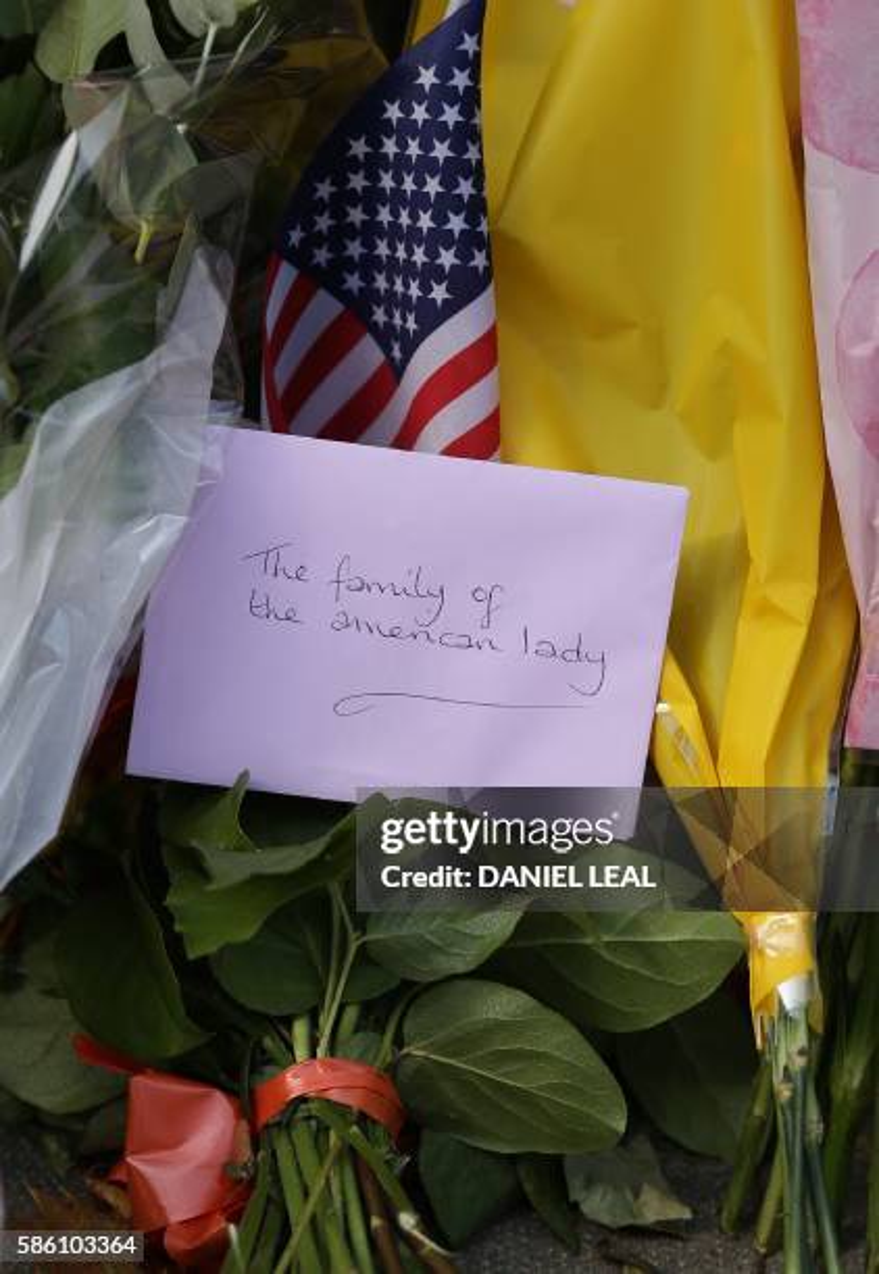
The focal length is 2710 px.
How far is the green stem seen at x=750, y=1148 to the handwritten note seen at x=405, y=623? 8.0 in
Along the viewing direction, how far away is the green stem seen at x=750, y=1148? 34.6 in
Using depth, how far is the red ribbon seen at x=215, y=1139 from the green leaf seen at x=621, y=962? 5.5 in
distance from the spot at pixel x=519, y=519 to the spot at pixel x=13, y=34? 8.7 in
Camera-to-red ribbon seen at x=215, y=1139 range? 33.1 in
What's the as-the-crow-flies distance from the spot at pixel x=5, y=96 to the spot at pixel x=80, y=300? 2.7 in
